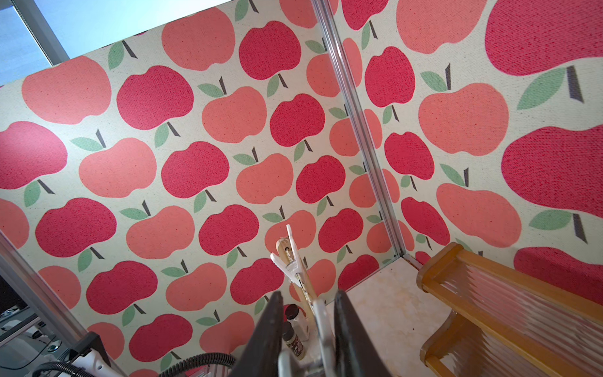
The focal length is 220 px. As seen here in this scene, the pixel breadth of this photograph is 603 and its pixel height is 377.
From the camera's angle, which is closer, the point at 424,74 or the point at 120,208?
the point at 424,74

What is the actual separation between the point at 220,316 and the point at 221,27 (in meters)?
0.85

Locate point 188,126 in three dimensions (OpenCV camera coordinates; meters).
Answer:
(-0.324, -0.168, 0.633)

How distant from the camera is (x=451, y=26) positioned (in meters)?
0.37

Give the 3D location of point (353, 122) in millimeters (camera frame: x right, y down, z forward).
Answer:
(181, -213, 747)

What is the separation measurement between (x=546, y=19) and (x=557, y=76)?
0.234 ft

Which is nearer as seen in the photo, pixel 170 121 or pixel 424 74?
pixel 424 74

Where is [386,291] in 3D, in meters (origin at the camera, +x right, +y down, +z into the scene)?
(0.290, 0.323, 0.747)

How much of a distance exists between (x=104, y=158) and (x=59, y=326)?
462 mm

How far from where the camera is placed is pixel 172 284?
0.72 meters

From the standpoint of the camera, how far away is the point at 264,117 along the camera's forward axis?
67.7 cm

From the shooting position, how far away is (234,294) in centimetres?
78.0

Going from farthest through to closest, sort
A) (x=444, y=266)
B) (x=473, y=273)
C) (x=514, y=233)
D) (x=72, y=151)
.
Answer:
(x=72, y=151) > (x=514, y=233) > (x=444, y=266) > (x=473, y=273)

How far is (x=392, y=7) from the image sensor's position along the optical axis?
1.513 ft

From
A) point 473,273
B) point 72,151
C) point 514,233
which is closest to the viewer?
point 473,273

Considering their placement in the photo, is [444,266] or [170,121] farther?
[170,121]

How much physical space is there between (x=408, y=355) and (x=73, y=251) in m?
0.95

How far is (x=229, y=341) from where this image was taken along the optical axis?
81.5 cm

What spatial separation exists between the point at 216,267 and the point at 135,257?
23.2cm

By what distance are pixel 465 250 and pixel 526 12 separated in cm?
34.2

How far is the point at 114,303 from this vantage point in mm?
699

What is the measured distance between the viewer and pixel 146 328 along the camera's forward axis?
2.420ft

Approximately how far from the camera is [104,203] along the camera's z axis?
2.076ft
